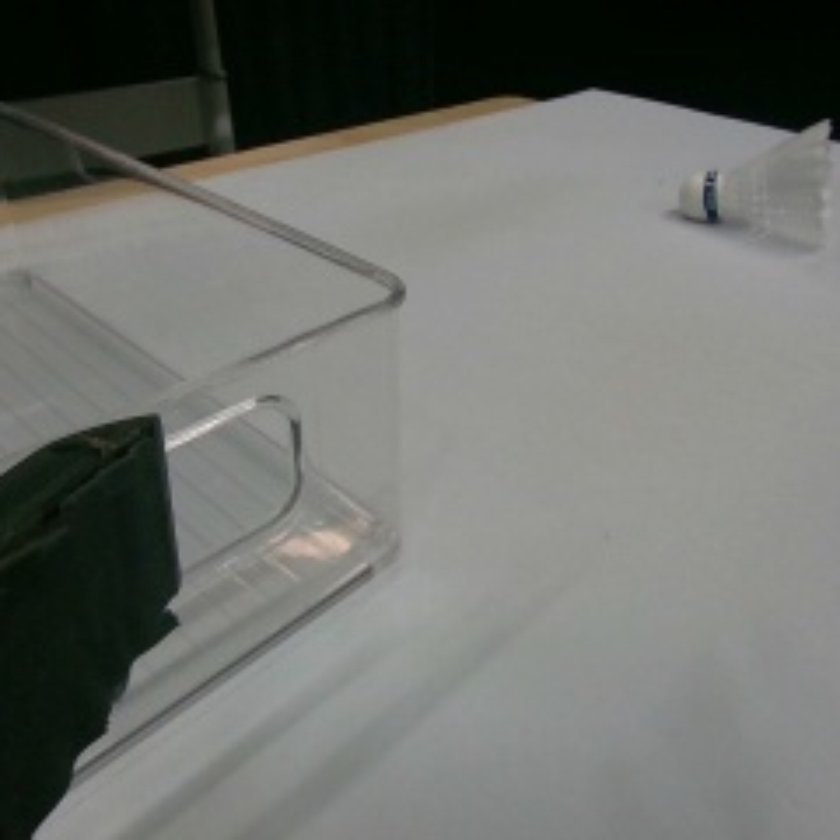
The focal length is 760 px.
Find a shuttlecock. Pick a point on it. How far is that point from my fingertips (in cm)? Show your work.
Where the fingertips would meet: at (540, 471), depth ≈ 11.4 cm
Shuttlecock: at (764, 187), depth ≈ 41.3 cm
Forward = object depth - fingertip depth = 41.3 - 11.4 = 29.9 cm
Right of the fingertips ≈ 14.8 cm
Down from the fingertips ≈ -13.5 cm
Straight-line distance = √(forward² + right² + down²) = √(29.9² + 14.8² + (-13.5)²) = 36.0 cm
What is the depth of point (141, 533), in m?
0.078
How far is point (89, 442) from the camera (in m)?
0.077
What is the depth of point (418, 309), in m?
0.325
